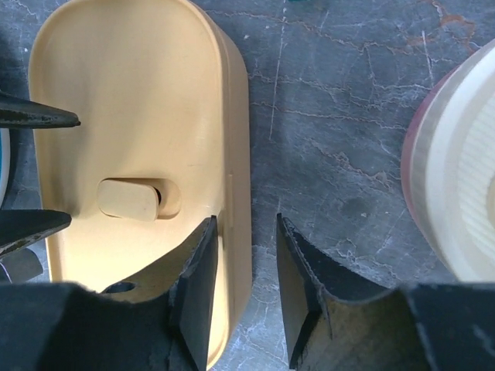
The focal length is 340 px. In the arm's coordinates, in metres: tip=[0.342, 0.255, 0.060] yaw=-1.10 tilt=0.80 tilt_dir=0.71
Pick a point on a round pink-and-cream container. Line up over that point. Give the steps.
Round pink-and-cream container: at (489, 170)
Spot straight below the gripper: (268, 205)
Gap right in the picture ≈ 0.089 m
Gap up in the picture ≈ 0.025 m
Picture right, in the arm's axes = (cos(yaw), sin(yaw)) = (cos(-1.10), sin(-1.10)) = (0.454, -0.891)
Picture up, in the arm's axes = (-sin(yaw), cos(yaw)) = (0.891, 0.454)
Move = gap right * picture right + gap up * picture up = 0.089 * (0.454, -0.891) + 0.025 * (0.891, 0.454) = (0.063, -0.068) m
Goal = tip + move = (0.342, 0.255) + (0.063, -0.068) = (0.405, 0.187) m
Length of the move = sqrt(0.063^2 + (-0.068)^2) = 0.093 m
Lined up to begin with (within 0.02 m)? 0.093 >= 0.02, so no
